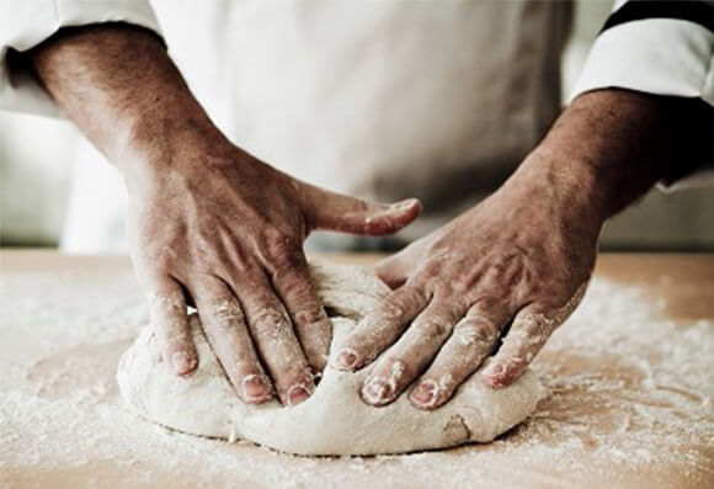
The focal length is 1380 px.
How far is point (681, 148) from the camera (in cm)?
99.7
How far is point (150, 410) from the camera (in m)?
0.782
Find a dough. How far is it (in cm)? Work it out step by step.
Pixel: (328, 400)
Edges: (117, 378), (534, 404)
Size in pixels = sqrt((534 - 117)**2 + (404 - 378)**2) = 418 px
True size ~ 23.0 cm
Depth = focal length * true size / size in pixels = 1380 * 23.0 / 418 = 75.9 cm
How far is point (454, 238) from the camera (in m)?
0.861
